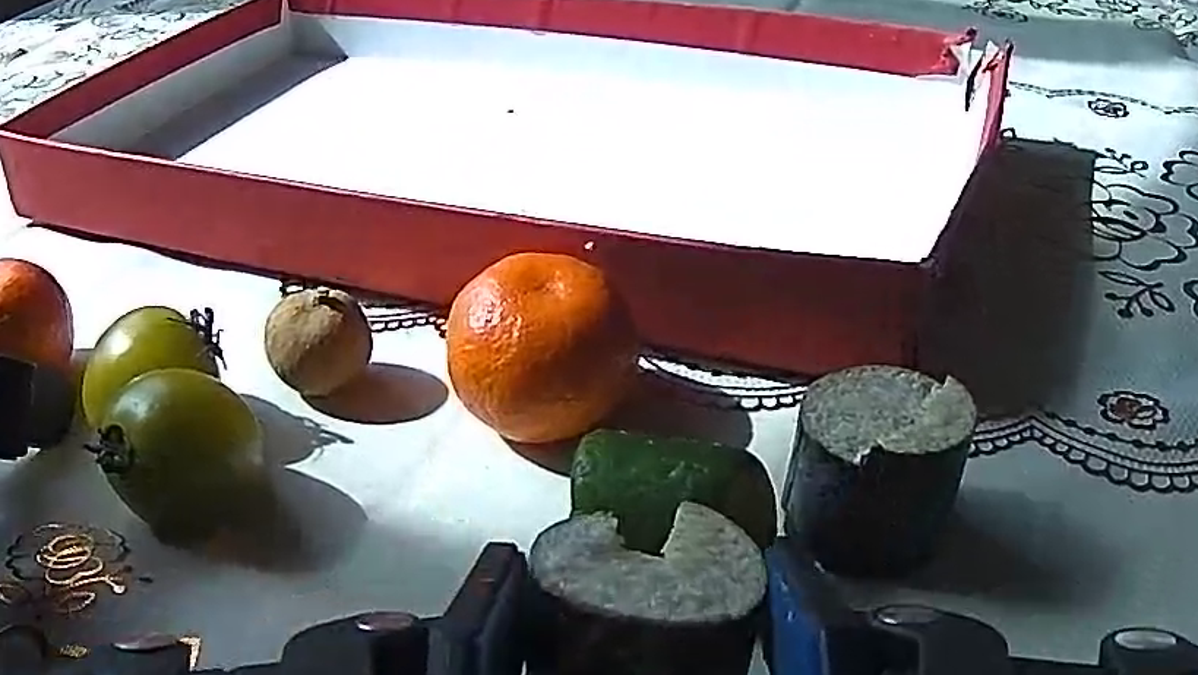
> Would it be a mistake to describe the mandarin at <543, 331> as being to the right of the green tomato at <144, 338> in this photo?
no
> If I poke the green tomato at <144, 338> on its right side, will it slide toward the centre of the photo?
no
